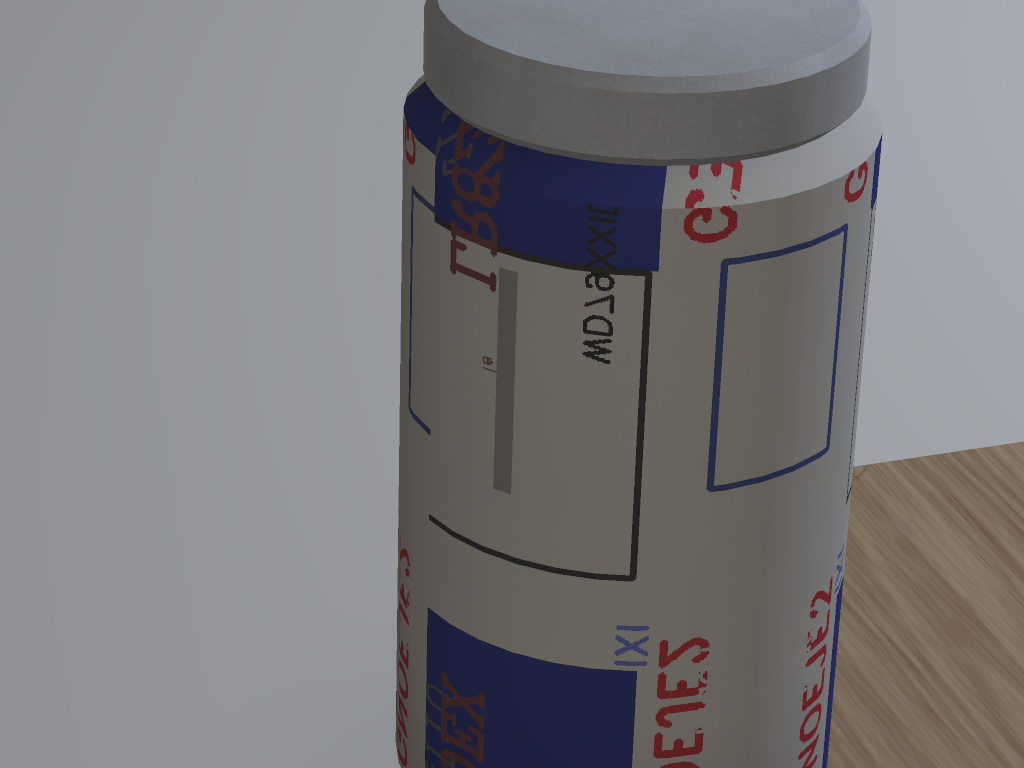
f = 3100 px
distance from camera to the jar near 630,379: 20 inches.
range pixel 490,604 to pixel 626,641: 1 inch.
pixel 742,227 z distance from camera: 19 inches.
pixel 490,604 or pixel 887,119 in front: Pixel 490,604.
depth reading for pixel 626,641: 20 inches.
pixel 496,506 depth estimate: 20 inches.
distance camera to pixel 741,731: 21 inches.
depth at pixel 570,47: 19 inches.
